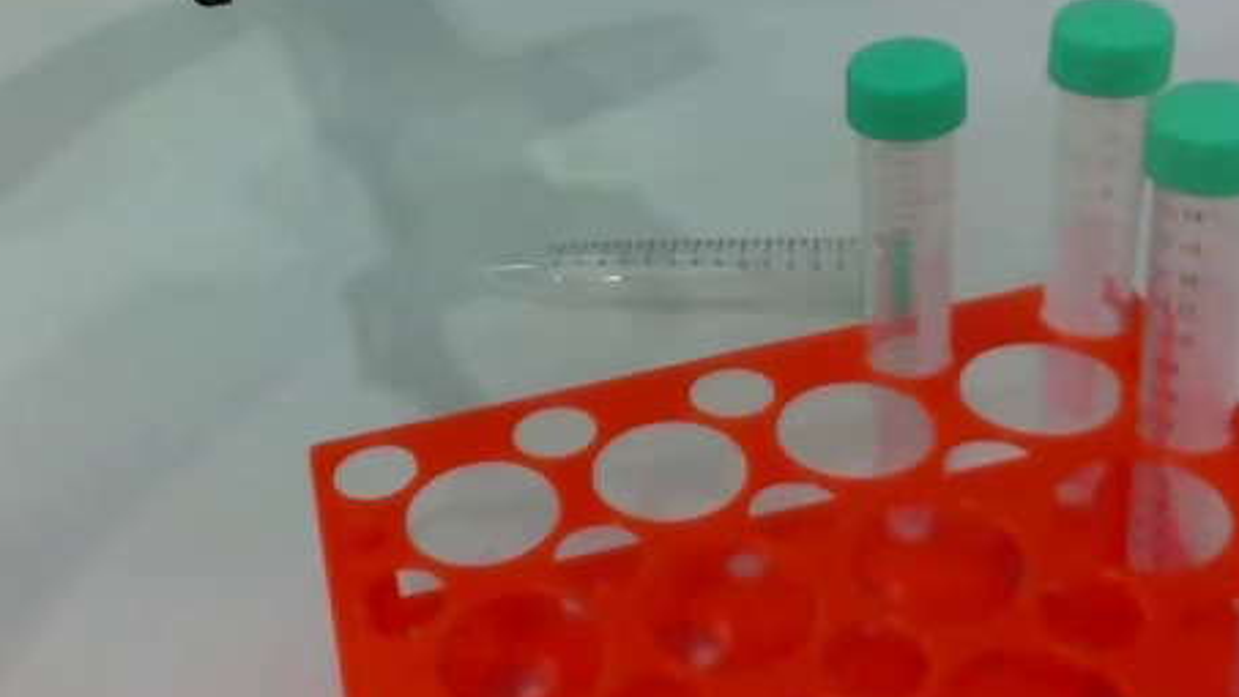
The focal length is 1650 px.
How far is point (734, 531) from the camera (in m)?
0.297
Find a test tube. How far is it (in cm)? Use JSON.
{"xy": [912, 80], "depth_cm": 29.3}
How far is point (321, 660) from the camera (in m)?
0.371
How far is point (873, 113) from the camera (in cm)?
29.7
